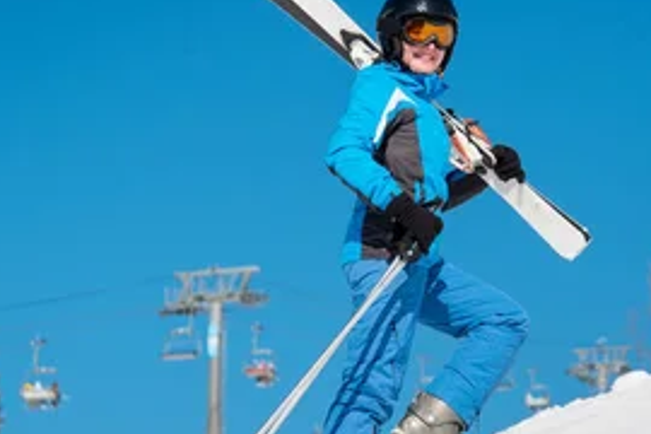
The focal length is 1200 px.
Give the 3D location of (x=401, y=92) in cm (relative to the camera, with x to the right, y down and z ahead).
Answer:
(39, -63, 608)

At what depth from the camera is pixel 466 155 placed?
22.2ft

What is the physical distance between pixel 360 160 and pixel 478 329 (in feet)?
3.61

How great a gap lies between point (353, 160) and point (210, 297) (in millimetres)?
33659

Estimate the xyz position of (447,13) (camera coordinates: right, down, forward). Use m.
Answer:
(0.65, -1.09, 6.40)

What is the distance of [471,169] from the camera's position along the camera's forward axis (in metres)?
6.82

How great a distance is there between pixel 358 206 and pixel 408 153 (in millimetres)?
375

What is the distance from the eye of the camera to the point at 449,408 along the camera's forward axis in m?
5.94

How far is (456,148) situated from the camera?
6.76 meters

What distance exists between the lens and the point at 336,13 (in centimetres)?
739

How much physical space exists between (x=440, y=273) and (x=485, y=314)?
12.3 inches

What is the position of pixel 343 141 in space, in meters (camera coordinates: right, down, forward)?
(0.09, -0.37, 5.86)

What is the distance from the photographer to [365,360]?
5.77 m

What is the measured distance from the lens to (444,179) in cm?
613

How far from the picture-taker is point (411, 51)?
6.39 meters

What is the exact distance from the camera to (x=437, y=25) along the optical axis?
20.9 ft
